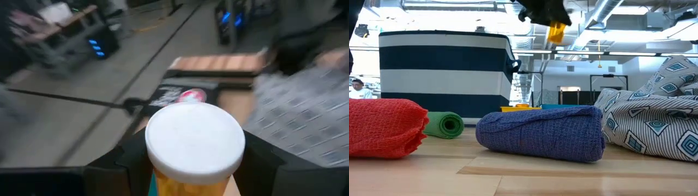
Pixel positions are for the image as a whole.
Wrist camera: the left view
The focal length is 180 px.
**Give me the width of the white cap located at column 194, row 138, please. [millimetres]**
42 mm

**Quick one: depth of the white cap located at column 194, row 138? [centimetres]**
7.7 cm

